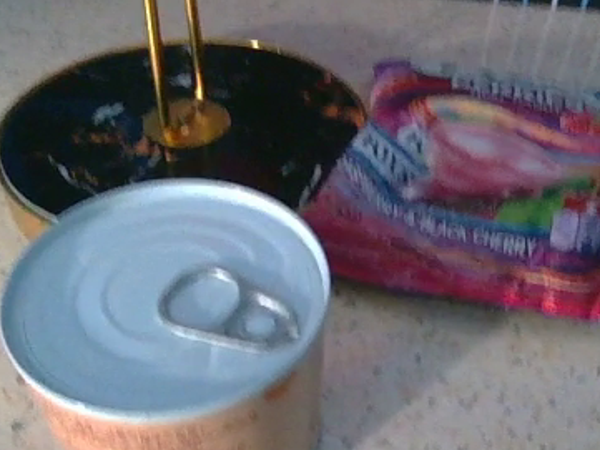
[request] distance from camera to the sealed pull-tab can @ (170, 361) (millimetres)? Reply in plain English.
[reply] Estimated at 135 mm.
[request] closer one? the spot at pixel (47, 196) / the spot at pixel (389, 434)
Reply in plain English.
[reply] Pretty sure it's the spot at pixel (389, 434).
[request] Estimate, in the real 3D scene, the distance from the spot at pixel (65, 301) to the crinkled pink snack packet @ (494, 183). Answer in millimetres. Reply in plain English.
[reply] Roughly 149 mm in a straight line.
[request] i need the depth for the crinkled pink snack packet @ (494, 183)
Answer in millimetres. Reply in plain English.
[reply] Estimated at 228 mm.
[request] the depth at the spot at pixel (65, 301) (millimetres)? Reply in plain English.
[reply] Around 147 mm.
